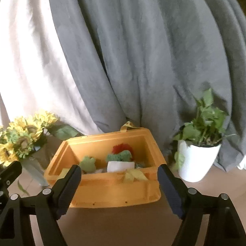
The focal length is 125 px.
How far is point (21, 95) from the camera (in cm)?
35.7
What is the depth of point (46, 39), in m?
0.30
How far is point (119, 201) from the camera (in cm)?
30.6
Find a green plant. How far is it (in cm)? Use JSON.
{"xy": [198, 157], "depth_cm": 26.9}
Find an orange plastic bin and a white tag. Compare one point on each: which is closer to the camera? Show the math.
Orange plastic bin: at (113, 191), depth ≈ 28.1 cm
White tag: at (121, 166), depth ≈ 31.2 cm
Comparison: 28.1 < 31.2
Closer to the camera: orange plastic bin
